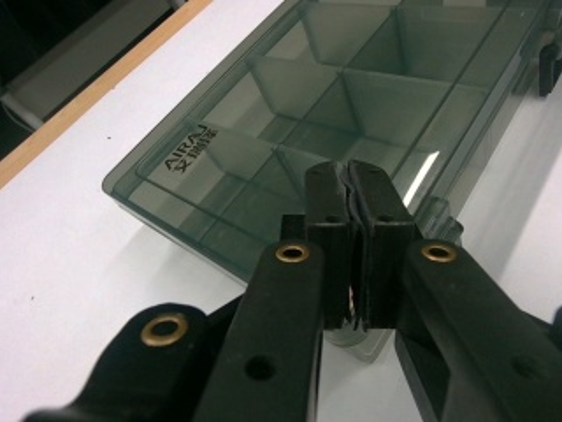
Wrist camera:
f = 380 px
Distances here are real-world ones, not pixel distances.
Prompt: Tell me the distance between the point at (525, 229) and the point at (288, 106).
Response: 13 centimetres

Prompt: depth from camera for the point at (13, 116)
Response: 145 centimetres

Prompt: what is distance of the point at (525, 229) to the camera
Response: 14 centimetres

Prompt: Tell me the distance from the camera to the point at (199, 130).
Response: 18 centimetres

